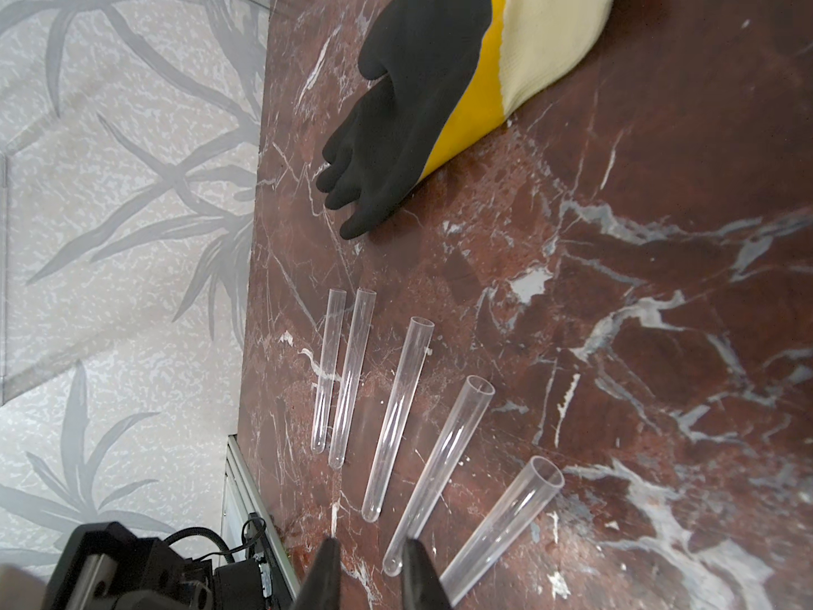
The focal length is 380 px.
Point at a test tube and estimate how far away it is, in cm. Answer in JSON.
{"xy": [364, 297], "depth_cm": 29.3}
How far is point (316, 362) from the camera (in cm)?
39.0
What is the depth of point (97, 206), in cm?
57.3
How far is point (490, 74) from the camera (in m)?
0.185
